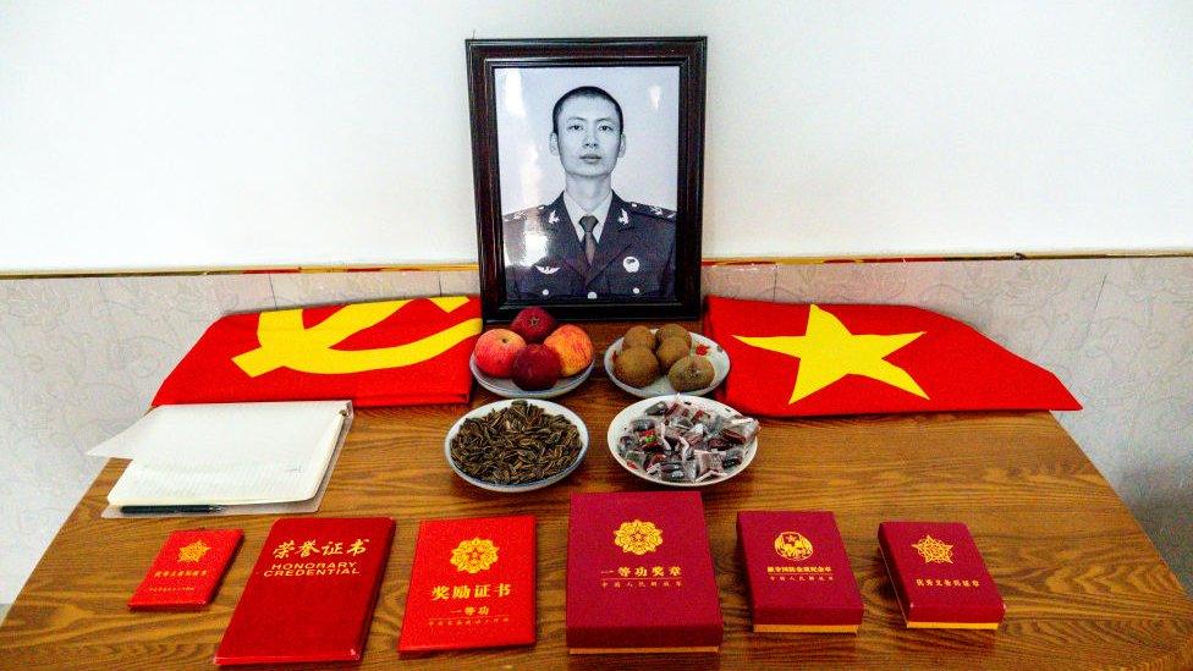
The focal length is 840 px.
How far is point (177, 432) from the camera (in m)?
1.007
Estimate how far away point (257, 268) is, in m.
1.256
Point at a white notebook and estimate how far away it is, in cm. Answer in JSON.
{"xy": [225, 452], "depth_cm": 96.9}
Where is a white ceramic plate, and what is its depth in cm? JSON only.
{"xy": [641, 411], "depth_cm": 101.6}
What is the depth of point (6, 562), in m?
1.519
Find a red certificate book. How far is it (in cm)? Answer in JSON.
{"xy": [309, 592], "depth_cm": 78.9}
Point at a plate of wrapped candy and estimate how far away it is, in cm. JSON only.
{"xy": [682, 440], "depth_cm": 93.8}
